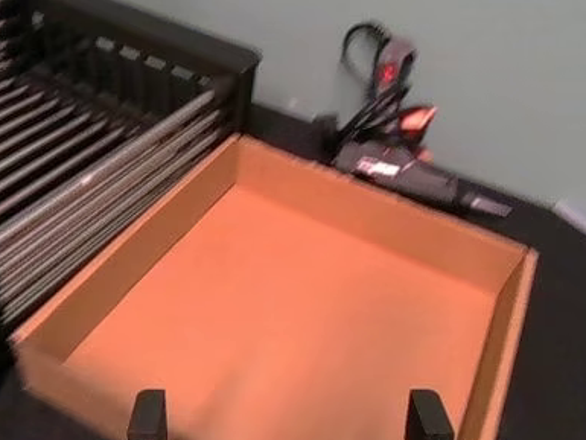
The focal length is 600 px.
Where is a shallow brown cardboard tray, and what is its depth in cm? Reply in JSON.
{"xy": [285, 294], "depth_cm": 34.8}
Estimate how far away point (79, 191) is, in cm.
28.3
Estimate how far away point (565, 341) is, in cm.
34.3
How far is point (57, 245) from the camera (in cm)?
28.9
